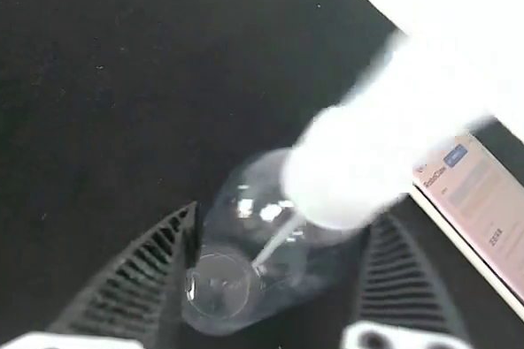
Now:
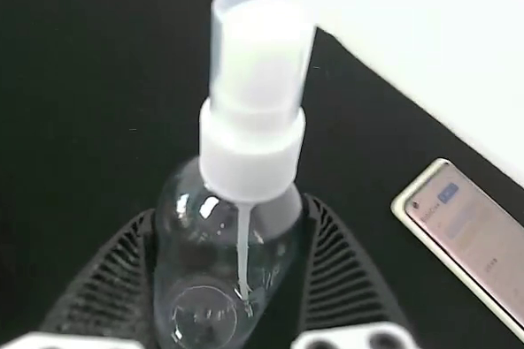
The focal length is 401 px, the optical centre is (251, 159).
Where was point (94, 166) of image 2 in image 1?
[52, 111]
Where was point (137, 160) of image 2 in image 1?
[105, 106]
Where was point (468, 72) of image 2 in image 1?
[489, 19]
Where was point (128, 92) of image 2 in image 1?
[96, 24]
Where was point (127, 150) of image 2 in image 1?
[92, 94]
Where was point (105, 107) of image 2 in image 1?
[68, 41]
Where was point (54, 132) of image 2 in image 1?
[5, 68]
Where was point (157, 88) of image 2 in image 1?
[131, 21]
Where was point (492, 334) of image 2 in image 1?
[491, 311]
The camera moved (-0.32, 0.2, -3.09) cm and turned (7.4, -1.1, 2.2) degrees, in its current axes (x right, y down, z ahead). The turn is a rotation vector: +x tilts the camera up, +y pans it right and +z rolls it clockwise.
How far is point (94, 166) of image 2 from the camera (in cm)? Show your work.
In image 1: (52, 111)
Lens distortion: small
With the camera's turn undone = (52, 111) rotated by (-7.4, 1.1, -2.2) degrees = (62, 171)
Parallax in x = 62 - 94 = -32 px
Pixels from centre = 62 - 251 = -189 px
Depth = (focal length * move right - pixels from centre * move ahead) / parallax = (401 * (-0.32) - (-189) * (-3.09)) / (-32) = (-128.32 - 584.01) / (-32) = -712.33 / (-32) = 22.3 cm
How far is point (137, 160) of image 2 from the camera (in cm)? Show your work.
In image 1: (105, 106)
Lens distortion: small
With the camera's turn undone = (105, 106) rotated by (-7.4, 1.1, -2.2) degrees = (114, 164)
Parallax in x = 114 - 137 = -23 px
Pixels from centre = 114 - 251 = -137 px
Depth = (focal length * move right - pixels from centre * move ahead) / parallax = (401 * (-0.32) - (-137) * (-3.09)) / (-23) = (-128.32 - 423.33) / (-23) = -551.65 / (-23) = 24.0 cm
